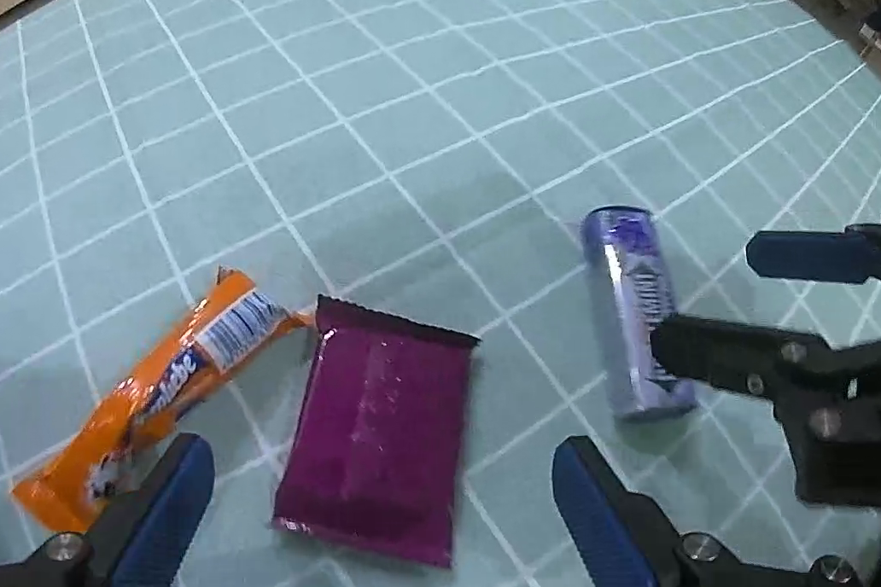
What width must the gripper clear to close on the purple packet?
4.8 centimeters

Find the orange packet. Give the pixel, then the depth in centimetres.
[167, 392], 13.9 centimeters

